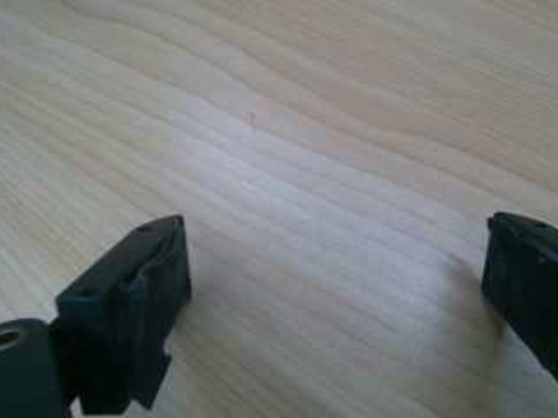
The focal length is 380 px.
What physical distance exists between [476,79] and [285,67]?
7.4 centimetres

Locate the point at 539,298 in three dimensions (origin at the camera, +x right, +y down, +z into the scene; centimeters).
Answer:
(5.0, 1.7, 6.9)

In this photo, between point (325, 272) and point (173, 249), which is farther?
point (325, 272)

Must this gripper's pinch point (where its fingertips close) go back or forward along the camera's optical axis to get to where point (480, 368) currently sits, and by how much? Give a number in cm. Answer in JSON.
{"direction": "back", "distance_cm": 1.8}

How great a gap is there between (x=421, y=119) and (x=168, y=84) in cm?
9.4

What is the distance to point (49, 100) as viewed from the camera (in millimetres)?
143

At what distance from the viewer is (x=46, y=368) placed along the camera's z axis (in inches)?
2.02

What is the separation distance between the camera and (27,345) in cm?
5.6

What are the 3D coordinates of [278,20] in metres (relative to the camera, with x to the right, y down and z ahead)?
(0.000, -0.080, 0.160)

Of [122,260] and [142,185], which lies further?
[142,185]

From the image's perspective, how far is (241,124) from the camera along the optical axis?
13.4 cm

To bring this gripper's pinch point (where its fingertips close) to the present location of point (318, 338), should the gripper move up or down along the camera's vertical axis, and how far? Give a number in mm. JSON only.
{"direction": "down", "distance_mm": 28}

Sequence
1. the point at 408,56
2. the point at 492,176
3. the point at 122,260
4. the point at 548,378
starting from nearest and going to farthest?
the point at 122,260 < the point at 548,378 < the point at 492,176 < the point at 408,56

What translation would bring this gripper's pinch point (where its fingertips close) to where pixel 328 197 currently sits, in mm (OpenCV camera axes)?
(-1, -10, 7)

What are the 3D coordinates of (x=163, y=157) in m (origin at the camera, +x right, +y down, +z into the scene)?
(-0.038, -0.017, 0.129)

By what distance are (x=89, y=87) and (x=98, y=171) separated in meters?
0.039

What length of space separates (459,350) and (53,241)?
11.9 centimetres

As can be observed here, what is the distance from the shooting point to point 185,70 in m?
0.148

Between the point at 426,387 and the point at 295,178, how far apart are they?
0.070 meters

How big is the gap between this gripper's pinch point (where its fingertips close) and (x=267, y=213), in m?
0.021

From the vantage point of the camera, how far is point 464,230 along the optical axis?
0.365 feet

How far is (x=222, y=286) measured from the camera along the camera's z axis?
0.107 metres

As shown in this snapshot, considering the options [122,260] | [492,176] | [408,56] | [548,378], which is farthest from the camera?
[408,56]

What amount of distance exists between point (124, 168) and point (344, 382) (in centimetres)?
9.4

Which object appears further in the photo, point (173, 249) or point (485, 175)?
point (485, 175)

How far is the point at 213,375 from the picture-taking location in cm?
9.7

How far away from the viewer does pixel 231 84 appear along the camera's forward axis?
0.143 metres
